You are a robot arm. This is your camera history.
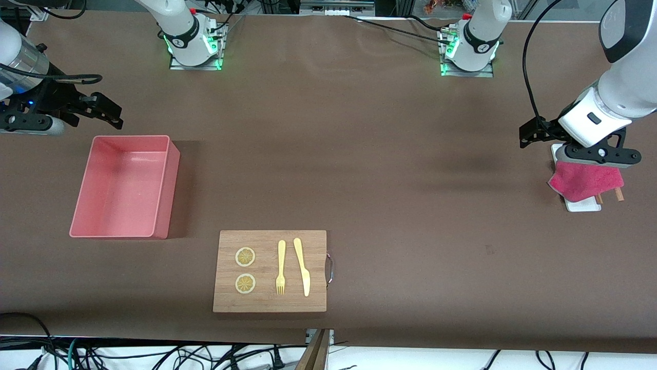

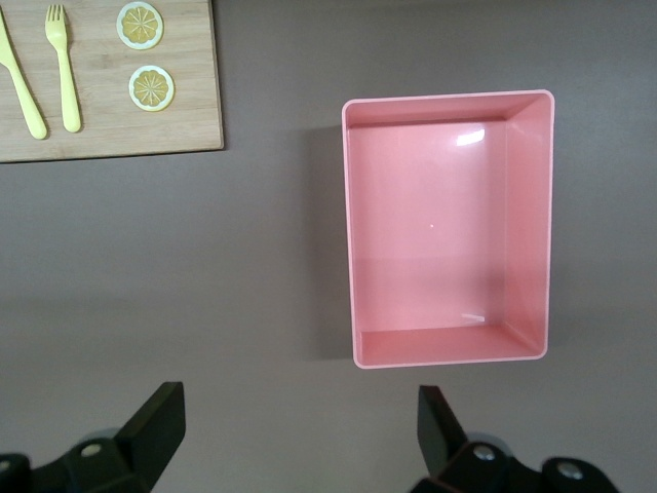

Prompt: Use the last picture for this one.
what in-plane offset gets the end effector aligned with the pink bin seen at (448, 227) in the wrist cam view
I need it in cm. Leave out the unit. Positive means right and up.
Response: +18.0, +4.2

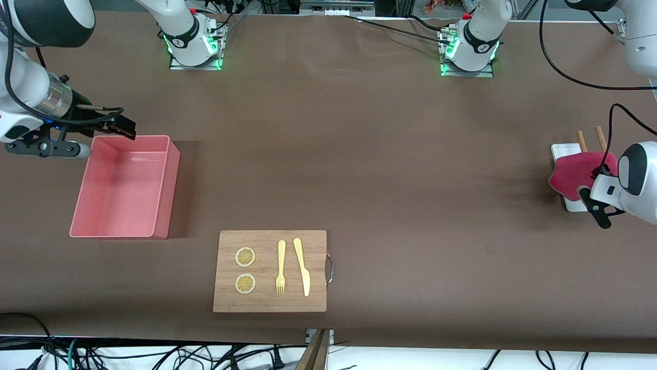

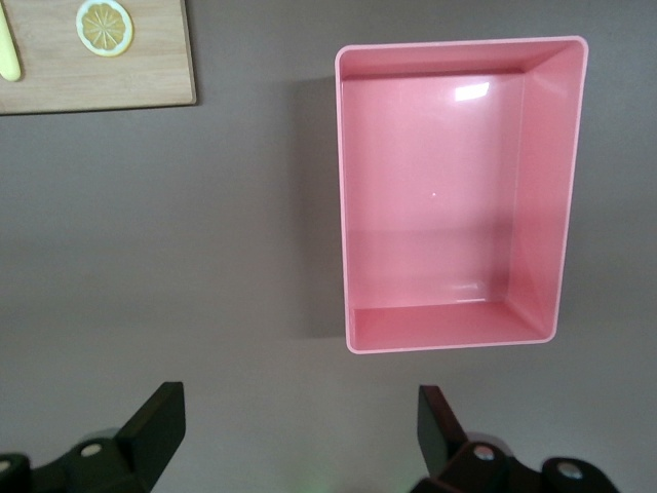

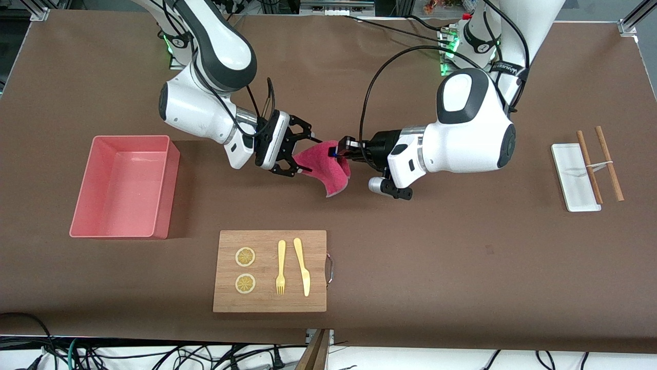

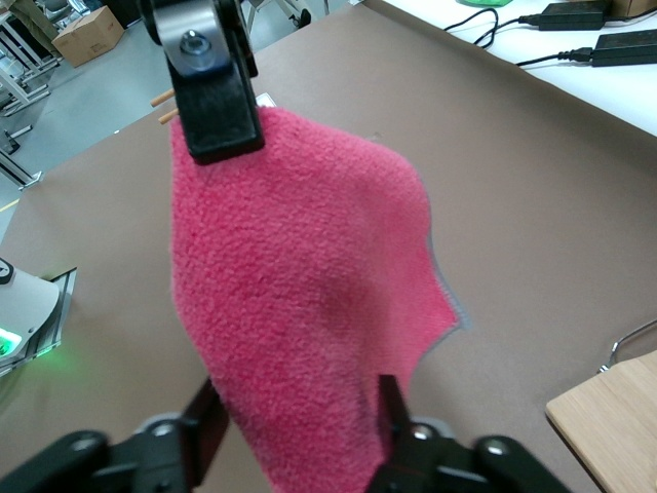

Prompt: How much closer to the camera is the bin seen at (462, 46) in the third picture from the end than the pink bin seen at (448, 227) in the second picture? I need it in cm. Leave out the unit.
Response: 18.8

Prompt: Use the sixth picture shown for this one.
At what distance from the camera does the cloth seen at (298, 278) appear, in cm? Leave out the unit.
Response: 12.9

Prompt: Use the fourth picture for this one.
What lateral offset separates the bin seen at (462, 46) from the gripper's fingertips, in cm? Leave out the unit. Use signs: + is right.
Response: +13.7

